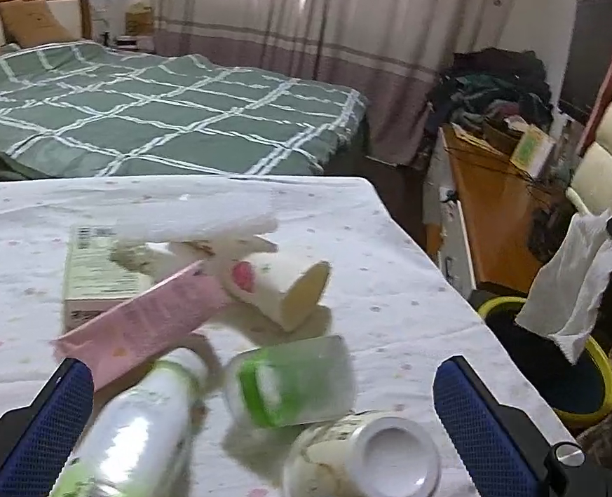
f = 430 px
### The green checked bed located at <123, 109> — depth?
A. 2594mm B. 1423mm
B

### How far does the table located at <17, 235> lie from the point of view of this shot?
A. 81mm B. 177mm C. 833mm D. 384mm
D

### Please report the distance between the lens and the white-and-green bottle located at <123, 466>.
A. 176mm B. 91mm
A

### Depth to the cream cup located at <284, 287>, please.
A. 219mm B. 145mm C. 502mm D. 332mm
D

